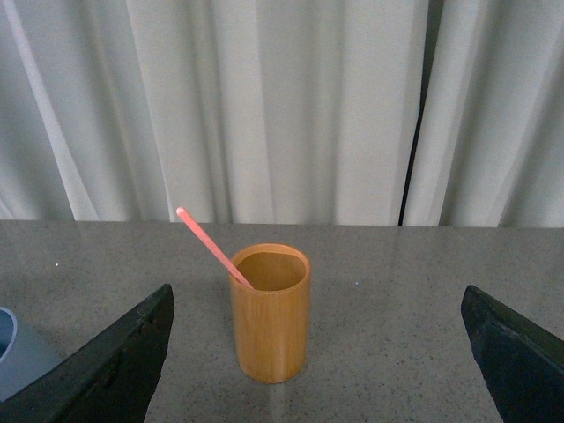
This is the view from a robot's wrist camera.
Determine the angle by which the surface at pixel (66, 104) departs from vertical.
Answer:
4 degrees.
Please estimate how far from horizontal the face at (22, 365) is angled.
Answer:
86 degrees.
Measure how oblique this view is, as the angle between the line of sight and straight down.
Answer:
61 degrees.
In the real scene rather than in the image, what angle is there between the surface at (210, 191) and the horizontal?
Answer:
87 degrees.
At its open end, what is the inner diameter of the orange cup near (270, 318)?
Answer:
7.5 centimetres.
